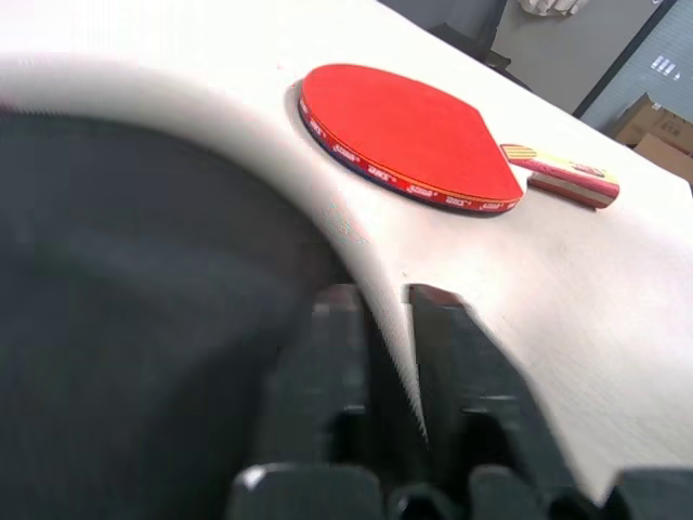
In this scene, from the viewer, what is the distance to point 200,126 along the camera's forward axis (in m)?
0.251

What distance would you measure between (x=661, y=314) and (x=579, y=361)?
113 millimetres

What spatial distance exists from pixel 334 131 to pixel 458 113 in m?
0.166

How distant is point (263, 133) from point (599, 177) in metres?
0.282

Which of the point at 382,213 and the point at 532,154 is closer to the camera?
the point at 382,213

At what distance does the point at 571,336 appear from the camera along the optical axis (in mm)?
235

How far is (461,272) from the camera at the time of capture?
9.59 inches

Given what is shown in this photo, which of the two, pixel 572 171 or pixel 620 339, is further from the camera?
pixel 572 171

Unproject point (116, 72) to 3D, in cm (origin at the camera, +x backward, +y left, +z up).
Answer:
(-26.1, 14.3, 11.9)

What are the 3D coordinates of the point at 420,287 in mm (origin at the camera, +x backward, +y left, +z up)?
(-99, -17, -6)

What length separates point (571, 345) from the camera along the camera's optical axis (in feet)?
0.755

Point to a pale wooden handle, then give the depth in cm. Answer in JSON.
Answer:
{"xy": [564, 177], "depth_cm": 35.6}

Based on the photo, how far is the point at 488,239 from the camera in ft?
0.916

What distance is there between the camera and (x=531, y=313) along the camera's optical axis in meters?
0.238

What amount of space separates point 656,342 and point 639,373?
0.139 feet

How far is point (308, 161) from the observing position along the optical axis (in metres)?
0.269

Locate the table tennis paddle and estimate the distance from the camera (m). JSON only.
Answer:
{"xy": [400, 135], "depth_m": 0.306}

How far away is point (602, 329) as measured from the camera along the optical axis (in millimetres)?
251
